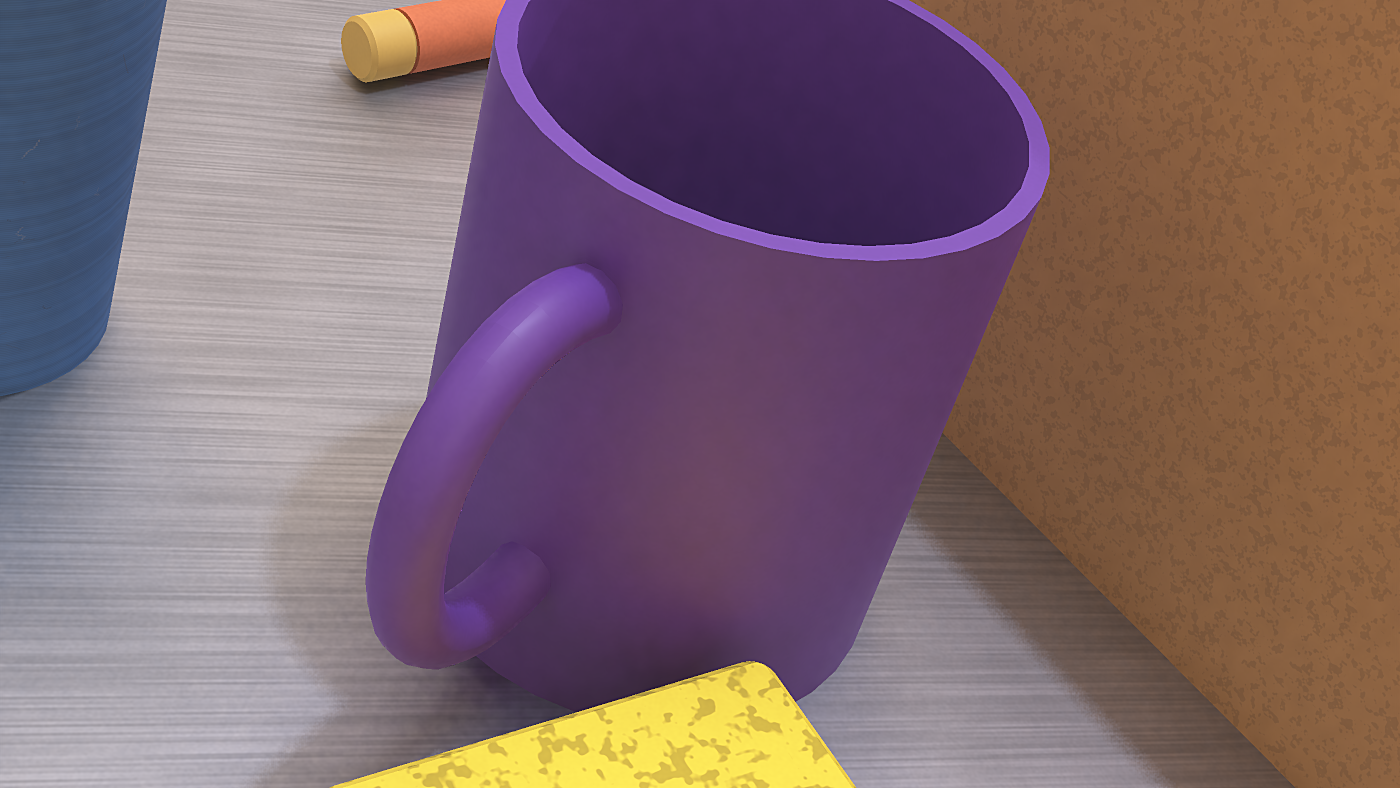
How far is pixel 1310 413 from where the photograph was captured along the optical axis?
298mm

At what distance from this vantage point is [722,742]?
0.870 ft

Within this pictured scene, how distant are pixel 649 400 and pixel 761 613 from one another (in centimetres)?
4.5

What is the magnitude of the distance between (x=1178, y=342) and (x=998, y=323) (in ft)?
0.134

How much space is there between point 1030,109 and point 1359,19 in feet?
0.158

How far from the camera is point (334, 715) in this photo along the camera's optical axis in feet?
0.932

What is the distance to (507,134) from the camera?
25.3 centimetres

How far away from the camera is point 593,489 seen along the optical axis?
26.8 centimetres

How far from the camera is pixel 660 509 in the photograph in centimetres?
26.7

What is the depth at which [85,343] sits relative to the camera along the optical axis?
12.80 inches

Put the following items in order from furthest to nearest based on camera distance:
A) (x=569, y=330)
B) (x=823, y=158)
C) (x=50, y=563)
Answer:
1. (x=823, y=158)
2. (x=50, y=563)
3. (x=569, y=330)

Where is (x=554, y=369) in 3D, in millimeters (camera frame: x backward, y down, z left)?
(-260, -3, 20)

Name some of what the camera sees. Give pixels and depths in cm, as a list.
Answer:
- mug (697, 337): 24.7 cm

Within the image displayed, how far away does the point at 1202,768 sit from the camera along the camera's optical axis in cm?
31.7

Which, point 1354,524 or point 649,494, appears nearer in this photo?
point 649,494

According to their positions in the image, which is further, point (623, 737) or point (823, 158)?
point (823, 158)

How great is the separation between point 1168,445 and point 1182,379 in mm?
12

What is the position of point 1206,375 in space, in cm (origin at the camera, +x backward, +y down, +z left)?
(-31.3, -0.3, -8.2)
